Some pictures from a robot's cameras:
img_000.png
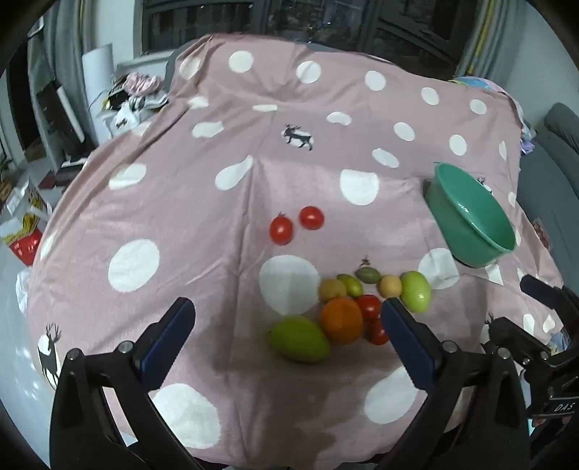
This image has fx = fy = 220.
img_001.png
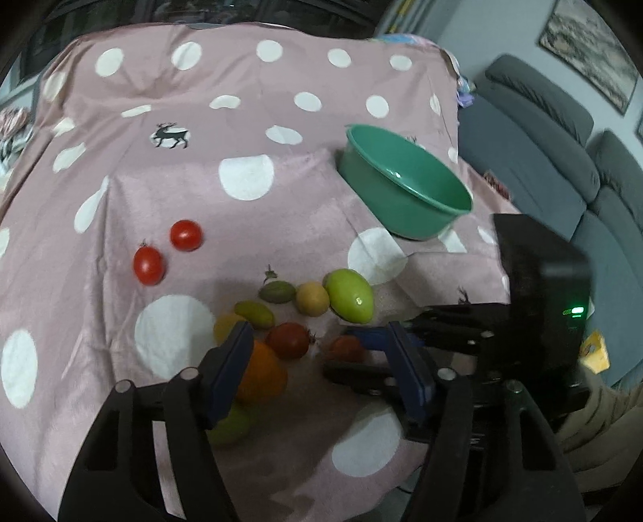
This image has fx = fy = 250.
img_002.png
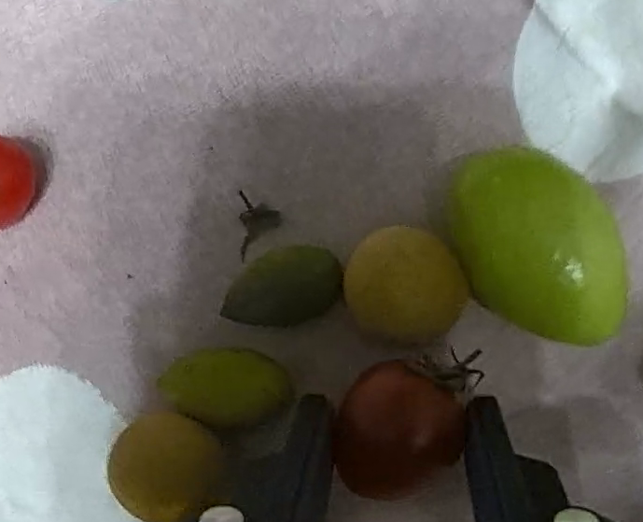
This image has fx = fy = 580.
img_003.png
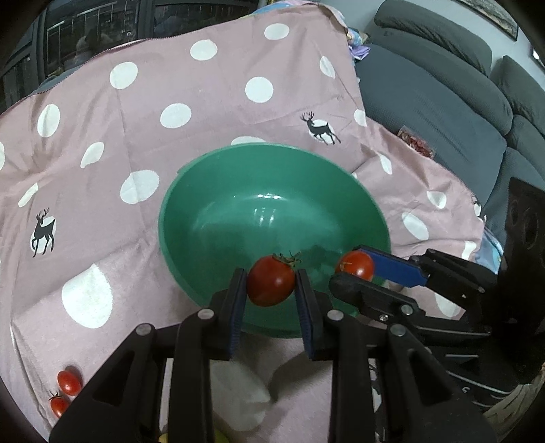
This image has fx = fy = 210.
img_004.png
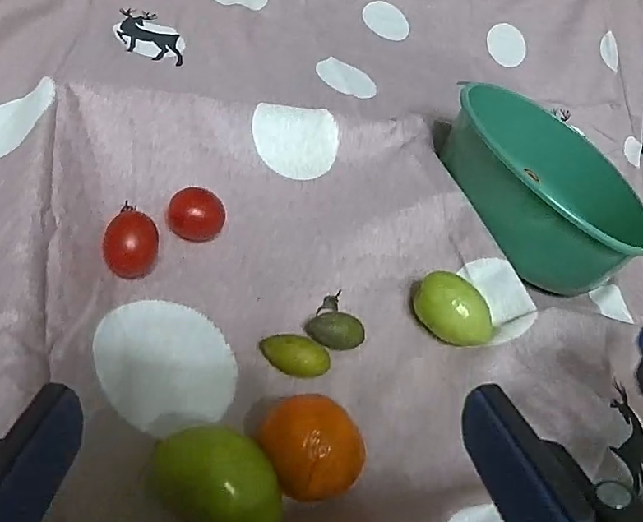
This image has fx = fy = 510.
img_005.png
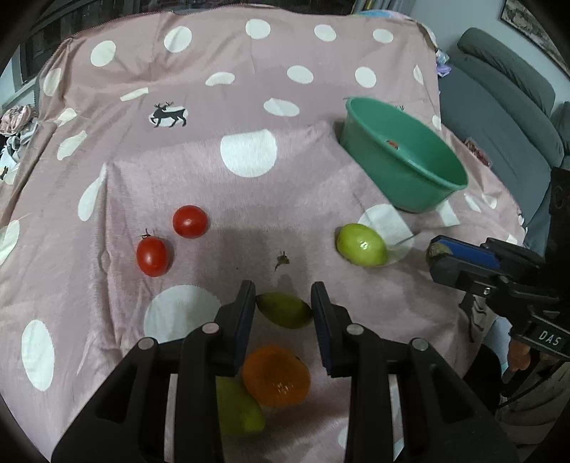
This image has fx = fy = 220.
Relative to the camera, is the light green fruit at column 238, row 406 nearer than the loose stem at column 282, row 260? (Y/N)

Y

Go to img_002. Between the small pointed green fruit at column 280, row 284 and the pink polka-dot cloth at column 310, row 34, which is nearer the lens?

The small pointed green fruit

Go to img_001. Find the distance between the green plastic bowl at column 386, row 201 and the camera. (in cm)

26.5 centimeters

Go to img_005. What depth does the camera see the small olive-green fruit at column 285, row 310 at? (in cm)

11.0 centimeters

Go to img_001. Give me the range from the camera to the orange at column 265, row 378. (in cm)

12.7 centimeters

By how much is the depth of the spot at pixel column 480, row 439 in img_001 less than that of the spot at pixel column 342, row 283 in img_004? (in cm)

21.3 centimeters

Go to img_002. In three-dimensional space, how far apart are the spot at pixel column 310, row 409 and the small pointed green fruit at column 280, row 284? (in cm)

3.3 centimeters

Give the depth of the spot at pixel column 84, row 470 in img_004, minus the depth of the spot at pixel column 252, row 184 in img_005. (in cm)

-7.1 centimeters

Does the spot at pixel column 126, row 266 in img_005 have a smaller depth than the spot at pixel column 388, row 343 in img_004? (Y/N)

Y

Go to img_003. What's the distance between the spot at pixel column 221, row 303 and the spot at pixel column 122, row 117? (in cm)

45.2 centimeters

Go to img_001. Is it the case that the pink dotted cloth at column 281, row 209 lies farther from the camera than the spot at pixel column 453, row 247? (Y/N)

N

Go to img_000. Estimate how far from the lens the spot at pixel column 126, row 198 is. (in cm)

25.7 centimeters

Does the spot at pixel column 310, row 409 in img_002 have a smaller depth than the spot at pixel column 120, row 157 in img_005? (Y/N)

Y

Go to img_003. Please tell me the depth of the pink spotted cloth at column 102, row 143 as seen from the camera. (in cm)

29.7 centimeters

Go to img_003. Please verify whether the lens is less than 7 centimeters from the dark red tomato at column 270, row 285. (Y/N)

N

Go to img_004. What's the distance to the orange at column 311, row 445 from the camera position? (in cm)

17.4 centimeters

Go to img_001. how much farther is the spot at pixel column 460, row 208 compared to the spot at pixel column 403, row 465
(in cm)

17.8 centimeters

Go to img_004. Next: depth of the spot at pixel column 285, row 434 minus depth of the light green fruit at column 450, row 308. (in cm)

-9.8 centimeters

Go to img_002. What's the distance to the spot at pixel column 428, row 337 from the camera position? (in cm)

12.7 centimeters

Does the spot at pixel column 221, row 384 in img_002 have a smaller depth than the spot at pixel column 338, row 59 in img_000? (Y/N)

Y

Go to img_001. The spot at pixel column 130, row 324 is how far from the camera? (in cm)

13.5 centimeters

